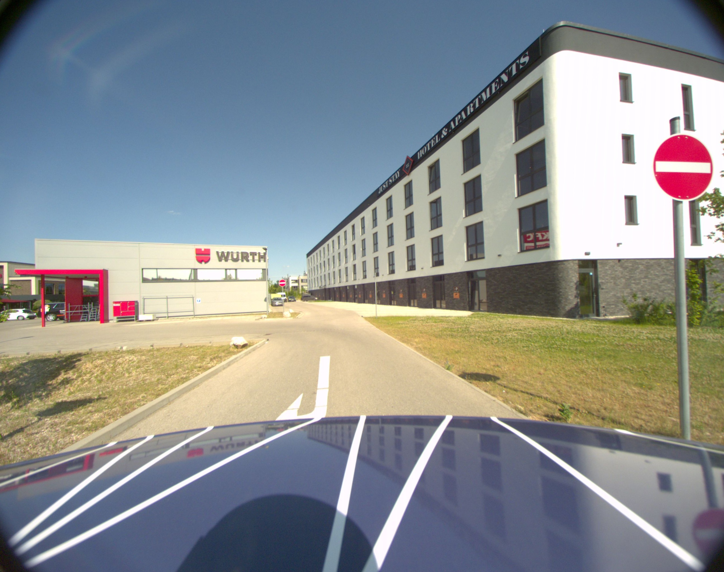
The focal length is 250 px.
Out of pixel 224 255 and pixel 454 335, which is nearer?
pixel 454 335

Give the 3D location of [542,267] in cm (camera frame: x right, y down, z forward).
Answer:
(938, -110, 1328)

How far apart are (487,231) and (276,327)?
14553mm

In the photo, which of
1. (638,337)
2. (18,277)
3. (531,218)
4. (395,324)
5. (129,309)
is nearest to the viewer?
(638,337)

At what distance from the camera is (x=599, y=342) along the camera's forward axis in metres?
7.08

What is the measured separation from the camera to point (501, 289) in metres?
15.7

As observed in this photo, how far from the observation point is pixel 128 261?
21.4m

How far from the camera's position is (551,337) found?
783 centimetres

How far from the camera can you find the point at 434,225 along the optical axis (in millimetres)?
22438

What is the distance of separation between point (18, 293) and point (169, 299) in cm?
1796

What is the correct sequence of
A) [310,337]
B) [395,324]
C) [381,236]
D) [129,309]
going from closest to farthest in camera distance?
[310,337] → [395,324] → [129,309] → [381,236]

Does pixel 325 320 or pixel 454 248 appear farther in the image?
pixel 454 248

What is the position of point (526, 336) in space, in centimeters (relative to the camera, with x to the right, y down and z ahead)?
(541, 157, 844)

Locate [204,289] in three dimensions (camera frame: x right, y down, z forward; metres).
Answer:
(-14.60, 0.10, 23.29)

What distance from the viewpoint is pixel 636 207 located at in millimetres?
13145

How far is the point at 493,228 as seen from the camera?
1600cm

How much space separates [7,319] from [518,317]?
18.6 m

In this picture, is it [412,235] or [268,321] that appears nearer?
[268,321]

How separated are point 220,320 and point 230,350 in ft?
44.1

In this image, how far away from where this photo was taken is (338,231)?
48.3 metres

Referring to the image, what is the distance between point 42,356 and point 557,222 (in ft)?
73.9

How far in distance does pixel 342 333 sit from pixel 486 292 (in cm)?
1039

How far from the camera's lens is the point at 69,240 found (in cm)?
2007
